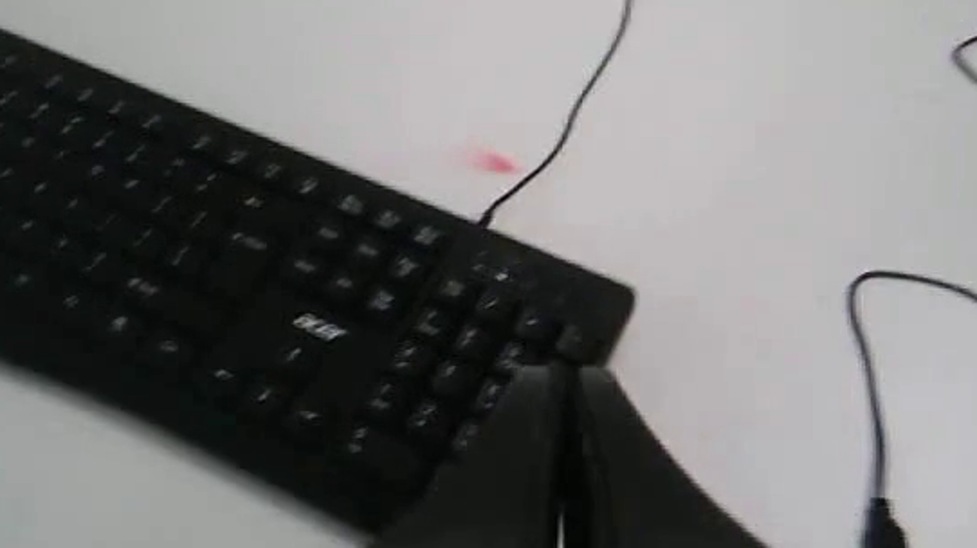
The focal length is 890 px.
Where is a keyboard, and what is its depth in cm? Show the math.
Position in the image: (267, 303)
Edge pixels: (188, 442), (308, 156)
Apparent span = sqrt((308 - 188)**2 + (442 - 156)**2) = 310 px
True span ~ 14.1 cm
Distance from the camera = focal length * true span / apparent span = 890 * 14.1 / 310 = 40.5 cm
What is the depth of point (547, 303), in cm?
38.3
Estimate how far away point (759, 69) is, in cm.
51.8
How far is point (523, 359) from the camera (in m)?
0.363
